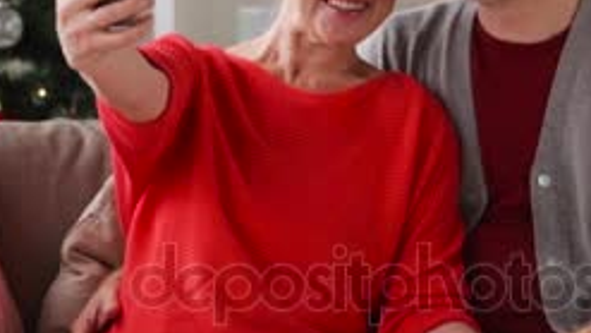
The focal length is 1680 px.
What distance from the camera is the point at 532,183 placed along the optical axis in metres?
2.12

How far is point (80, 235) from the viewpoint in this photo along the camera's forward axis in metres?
2.25

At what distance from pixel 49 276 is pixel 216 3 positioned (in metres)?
1.64

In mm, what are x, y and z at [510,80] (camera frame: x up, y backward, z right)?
(112, -2172, 279)

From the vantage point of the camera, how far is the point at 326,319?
2.00 meters

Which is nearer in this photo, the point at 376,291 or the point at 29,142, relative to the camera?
the point at 376,291

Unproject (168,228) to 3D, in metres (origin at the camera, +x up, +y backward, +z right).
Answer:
(-0.07, -2.01, -0.15)

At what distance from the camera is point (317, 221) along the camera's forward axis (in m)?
2.01

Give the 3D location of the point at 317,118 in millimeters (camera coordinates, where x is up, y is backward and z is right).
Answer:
(58, -2039, 26)

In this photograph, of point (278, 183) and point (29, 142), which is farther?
point (29, 142)

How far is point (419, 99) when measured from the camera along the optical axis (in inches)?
82.5

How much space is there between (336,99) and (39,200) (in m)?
0.56

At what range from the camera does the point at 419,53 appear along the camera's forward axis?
2237 millimetres

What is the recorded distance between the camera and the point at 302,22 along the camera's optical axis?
2.07 m

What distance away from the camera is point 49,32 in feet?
11.8

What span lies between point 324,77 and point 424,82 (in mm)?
181

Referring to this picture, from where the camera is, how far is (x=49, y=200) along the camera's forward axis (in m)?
2.41

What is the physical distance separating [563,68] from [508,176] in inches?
6.1

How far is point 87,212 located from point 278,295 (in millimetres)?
415

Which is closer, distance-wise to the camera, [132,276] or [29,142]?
[132,276]

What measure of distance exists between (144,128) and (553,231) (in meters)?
0.54
